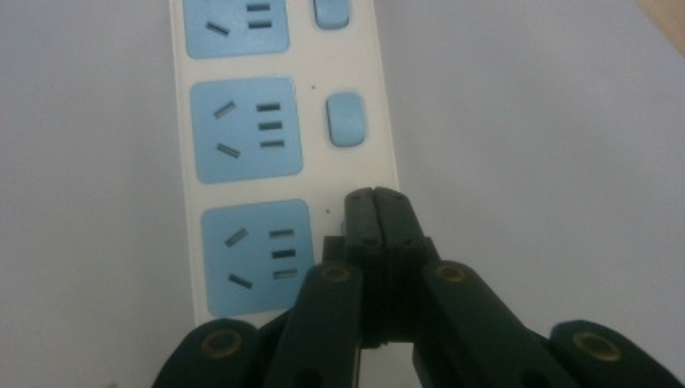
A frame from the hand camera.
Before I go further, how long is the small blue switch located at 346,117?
1.8 cm
